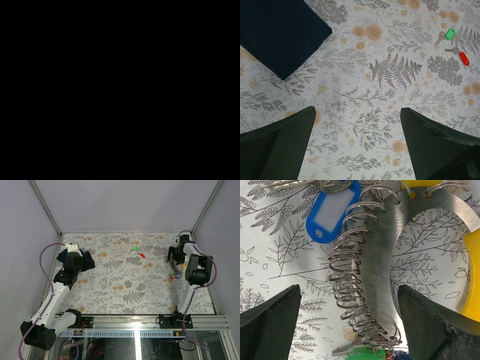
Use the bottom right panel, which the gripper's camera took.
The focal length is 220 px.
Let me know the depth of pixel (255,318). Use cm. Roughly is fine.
8 cm

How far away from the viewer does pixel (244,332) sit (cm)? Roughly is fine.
7 cm

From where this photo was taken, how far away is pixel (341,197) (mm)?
127 mm

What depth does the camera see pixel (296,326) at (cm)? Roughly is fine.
20 cm

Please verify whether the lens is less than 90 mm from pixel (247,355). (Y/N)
Y

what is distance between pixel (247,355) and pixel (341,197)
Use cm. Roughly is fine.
9 cm

